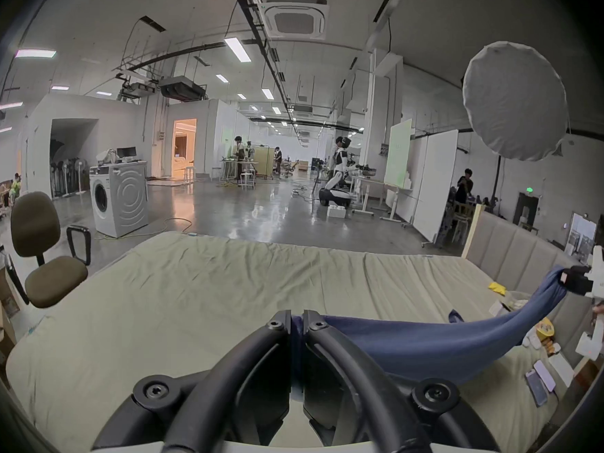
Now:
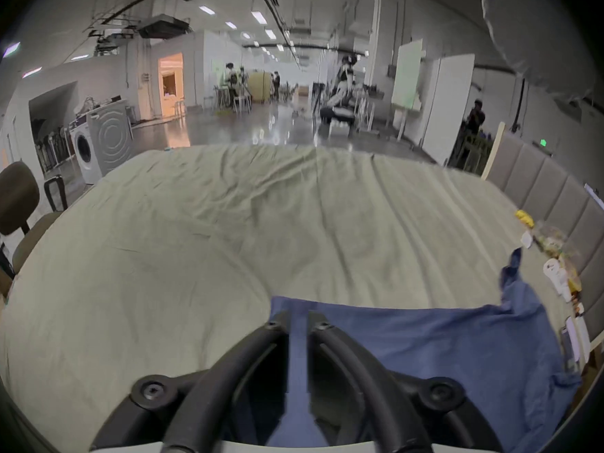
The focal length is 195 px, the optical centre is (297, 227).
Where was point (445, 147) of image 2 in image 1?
[433, 224]
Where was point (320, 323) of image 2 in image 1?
on the gripper
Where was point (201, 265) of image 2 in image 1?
hidden
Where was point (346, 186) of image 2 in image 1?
[344, 290]
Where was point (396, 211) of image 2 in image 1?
[381, 309]
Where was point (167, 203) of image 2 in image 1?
[208, 297]
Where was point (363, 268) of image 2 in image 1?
hidden
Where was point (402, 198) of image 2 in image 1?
[387, 297]
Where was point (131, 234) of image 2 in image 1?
[181, 320]
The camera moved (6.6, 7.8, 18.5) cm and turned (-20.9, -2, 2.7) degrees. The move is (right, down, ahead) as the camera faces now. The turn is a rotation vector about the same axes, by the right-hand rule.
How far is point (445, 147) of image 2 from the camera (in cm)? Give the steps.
Match in image 1: (433, 224)
Lens distortion: too large to triangulate
Depth ≈ 207.7 cm
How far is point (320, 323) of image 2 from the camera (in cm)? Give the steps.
Match in image 1: it moves with the camera, so can't triangulate
Depth ≈ 8.8 cm
